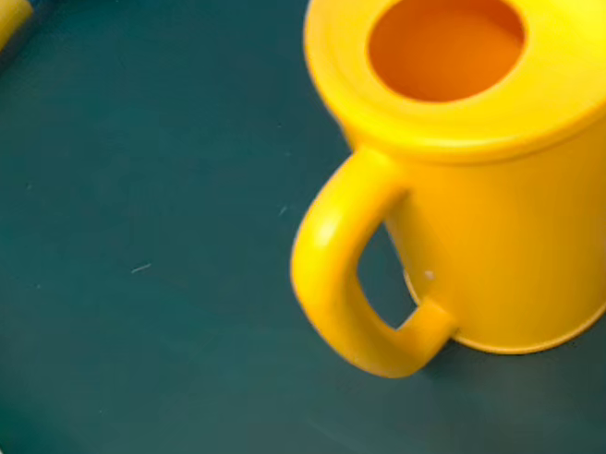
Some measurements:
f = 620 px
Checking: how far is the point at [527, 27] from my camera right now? 0.159 meters
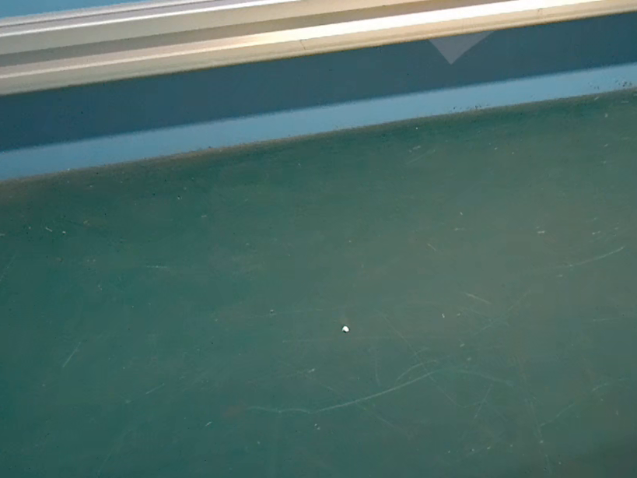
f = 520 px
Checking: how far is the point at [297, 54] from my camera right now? 0.361 meters
